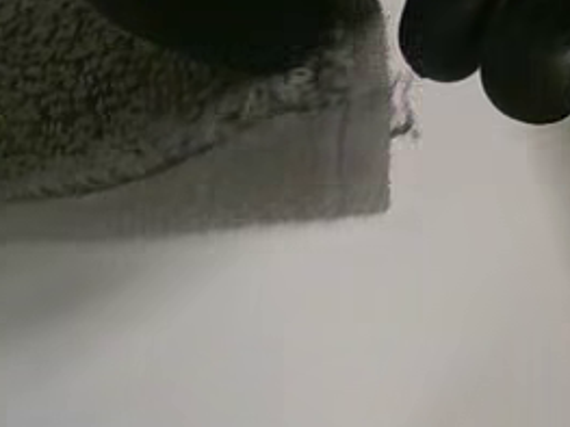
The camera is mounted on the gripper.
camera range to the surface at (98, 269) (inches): 11.7
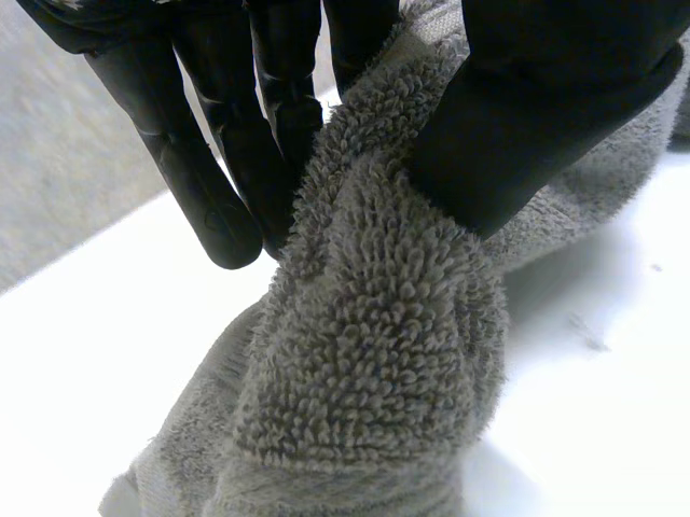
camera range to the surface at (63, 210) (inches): 24.9
